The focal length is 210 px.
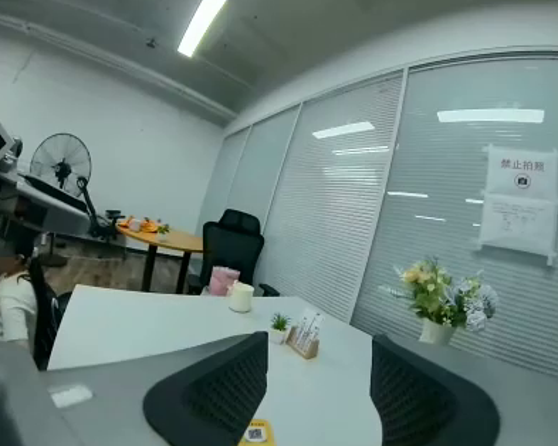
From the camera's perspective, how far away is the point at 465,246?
686 mm

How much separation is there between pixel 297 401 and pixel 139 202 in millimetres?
3704

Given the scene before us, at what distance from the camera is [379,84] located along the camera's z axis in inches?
49.59

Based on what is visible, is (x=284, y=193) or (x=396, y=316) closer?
(x=396, y=316)

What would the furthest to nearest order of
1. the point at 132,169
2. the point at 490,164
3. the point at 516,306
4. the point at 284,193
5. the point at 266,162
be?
1. the point at 132,169
2. the point at 266,162
3. the point at 284,193
4. the point at 490,164
5. the point at 516,306

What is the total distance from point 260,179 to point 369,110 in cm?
127.8

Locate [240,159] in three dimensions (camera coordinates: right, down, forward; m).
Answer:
(-0.514, -0.827, 2.817)

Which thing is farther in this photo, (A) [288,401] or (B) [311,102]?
(B) [311,102]

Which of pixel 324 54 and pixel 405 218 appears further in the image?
pixel 324 54

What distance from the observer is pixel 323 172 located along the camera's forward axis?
1.501 m

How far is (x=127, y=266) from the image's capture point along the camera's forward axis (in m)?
2.769

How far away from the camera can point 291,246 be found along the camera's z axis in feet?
5.210

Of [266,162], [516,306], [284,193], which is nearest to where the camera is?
[516,306]

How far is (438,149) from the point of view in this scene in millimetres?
859

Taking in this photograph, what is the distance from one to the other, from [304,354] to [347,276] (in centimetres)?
66.8

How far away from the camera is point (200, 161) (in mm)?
3645

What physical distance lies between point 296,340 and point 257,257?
1.202 meters

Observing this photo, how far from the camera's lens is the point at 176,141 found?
3.426 m

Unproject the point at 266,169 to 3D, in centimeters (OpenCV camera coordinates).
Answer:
(-13.7, -54.3, 219.3)

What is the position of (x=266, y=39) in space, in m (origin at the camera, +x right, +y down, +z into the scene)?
(-0.281, -2.529, 2.506)

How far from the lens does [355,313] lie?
40.93 inches

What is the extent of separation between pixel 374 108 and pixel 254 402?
1.582m

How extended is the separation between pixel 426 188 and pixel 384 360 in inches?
42.11
